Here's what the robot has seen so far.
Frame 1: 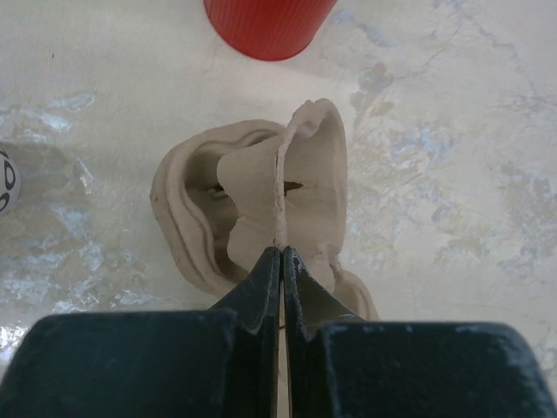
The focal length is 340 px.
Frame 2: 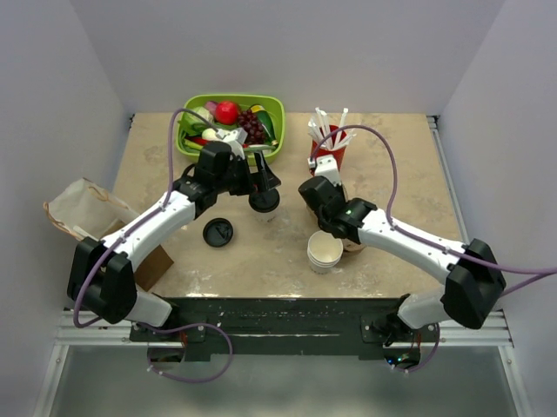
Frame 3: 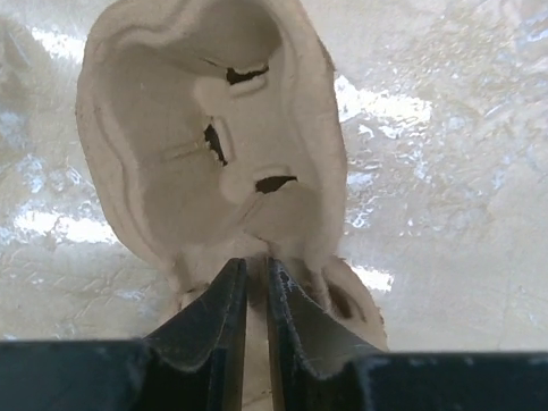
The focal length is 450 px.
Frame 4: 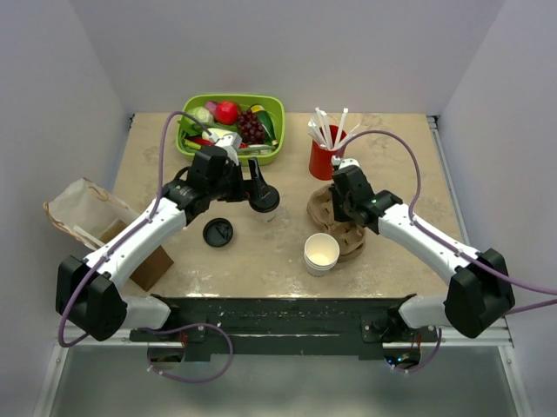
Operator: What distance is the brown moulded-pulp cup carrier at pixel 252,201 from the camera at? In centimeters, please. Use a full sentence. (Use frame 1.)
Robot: The distance between the lens and the brown moulded-pulp cup carrier at pixel 252,201 is 17.0 cm.
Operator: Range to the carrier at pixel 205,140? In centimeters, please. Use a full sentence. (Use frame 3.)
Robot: The image puts the carrier at pixel 205,140 at a depth of 19.9 cm.
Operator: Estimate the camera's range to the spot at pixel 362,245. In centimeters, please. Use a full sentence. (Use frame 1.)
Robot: The estimated depth of the spot at pixel 362,245 from the camera is 32.1 cm.
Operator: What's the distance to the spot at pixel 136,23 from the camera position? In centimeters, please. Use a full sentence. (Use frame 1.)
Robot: The spot at pixel 136,23 sits 27.5 cm from the camera.
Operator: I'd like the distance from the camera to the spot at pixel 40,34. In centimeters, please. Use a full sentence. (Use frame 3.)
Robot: Relative to the camera, the spot at pixel 40,34 sits at a depth of 23.4 cm.
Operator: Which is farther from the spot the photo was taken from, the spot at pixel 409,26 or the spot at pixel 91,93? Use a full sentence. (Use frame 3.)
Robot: Between the spot at pixel 409,26 and the spot at pixel 91,93, the greater distance from the camera belongs to the spot at pixel 409,26.
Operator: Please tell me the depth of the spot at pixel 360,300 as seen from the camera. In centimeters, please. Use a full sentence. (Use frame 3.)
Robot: The distance from the camera to the spot at pixel 360,300 is 19.4 cm.
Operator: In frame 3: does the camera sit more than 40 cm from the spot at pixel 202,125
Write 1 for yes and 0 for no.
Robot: 0
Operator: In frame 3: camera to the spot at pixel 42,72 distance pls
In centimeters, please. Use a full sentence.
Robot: The spot at pixel 42,72 appears at a camera distance of 23.8 cm.
